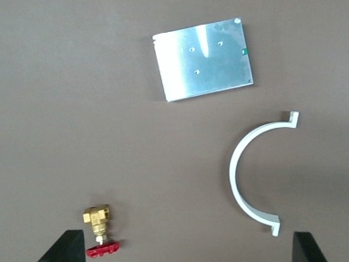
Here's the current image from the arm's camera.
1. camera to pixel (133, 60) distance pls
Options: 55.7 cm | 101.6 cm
55.7 cm
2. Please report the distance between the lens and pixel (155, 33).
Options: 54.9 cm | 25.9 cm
54.9 cm
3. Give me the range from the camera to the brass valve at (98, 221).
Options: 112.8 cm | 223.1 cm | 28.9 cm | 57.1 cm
57.1 cm
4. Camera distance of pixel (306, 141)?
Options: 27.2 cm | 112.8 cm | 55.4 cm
55.4 cm
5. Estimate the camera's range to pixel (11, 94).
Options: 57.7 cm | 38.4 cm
57.7 cm
